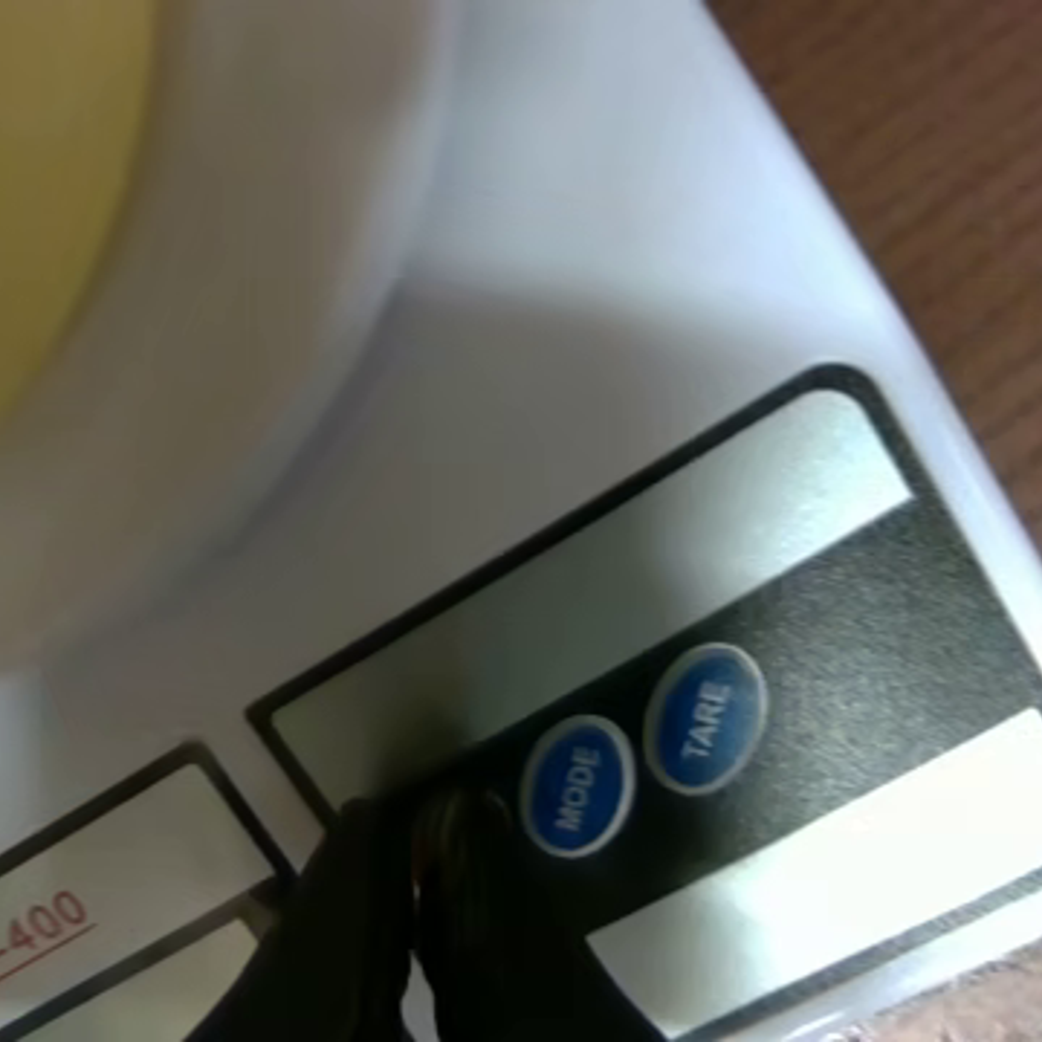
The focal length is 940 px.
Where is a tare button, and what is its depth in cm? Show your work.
Position in the image: (707, 719)
Opposite edges: (693, 795), (723, 644)
Size in the image = √((723 − 693)² + (795 − 644)²) = 154 px
Real size ≈ 1.5 cm
Depth = focal length × real size ÷ size in the image = 940 × 1.5 ÷ 154 = 9.2 cm
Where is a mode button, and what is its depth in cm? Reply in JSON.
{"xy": [565, 788], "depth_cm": 9.2}
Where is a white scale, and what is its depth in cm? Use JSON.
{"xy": [646, 345], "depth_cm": 8.4}
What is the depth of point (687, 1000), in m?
0.095
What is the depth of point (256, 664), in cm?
9.3
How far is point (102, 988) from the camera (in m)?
0.102
